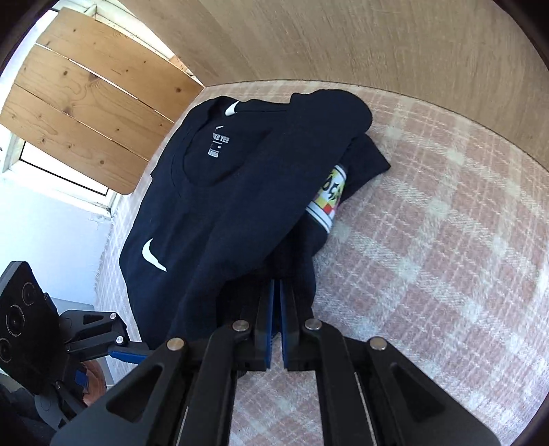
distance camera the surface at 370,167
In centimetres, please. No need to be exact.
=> about 14 centimetres
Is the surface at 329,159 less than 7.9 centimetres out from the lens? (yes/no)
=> no
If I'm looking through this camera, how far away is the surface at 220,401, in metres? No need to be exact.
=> about 0.04 metres
